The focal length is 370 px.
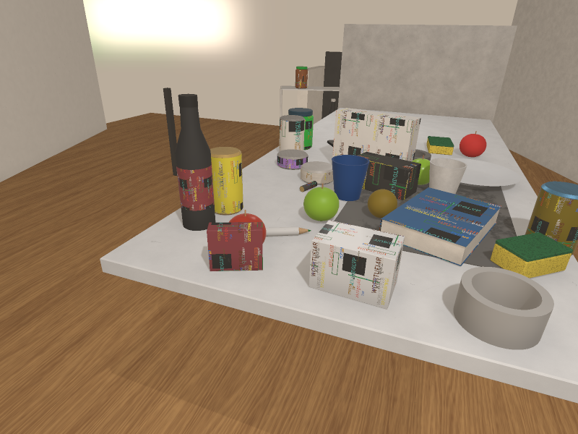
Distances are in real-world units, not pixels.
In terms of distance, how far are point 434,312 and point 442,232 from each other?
170 millimetres

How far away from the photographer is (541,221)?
60.9 cm

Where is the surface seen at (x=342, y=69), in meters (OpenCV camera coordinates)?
(0.269, -0.736, 1.861)

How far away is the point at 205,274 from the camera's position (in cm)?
54.9

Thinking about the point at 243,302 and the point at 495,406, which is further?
the point at 495,406

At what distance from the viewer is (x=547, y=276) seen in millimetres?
564

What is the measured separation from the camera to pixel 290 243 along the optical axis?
0.64 meters

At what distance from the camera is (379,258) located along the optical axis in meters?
0.46

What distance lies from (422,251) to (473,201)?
0.20 m

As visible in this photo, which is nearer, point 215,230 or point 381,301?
point 381,301

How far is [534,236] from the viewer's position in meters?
0.59

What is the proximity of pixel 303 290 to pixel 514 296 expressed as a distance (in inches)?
10.87

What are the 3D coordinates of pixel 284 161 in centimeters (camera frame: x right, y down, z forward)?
(-1.3, -14.7, 99.1)

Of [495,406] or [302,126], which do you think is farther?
[495,406]

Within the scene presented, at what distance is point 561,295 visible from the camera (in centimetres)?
52.2

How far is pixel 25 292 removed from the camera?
1.90 m

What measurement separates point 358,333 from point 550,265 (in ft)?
1.07
